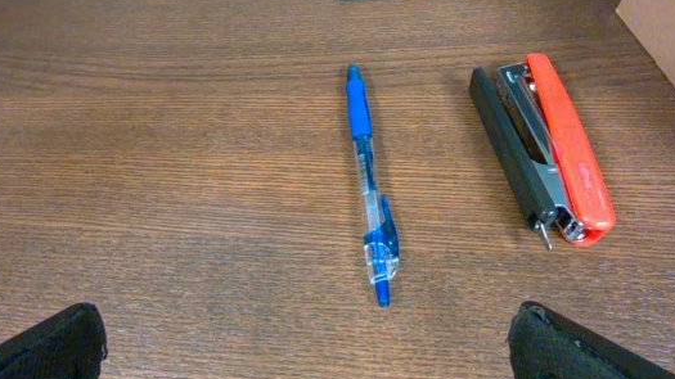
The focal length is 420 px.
the stapler end-to-end length ... 101 mm
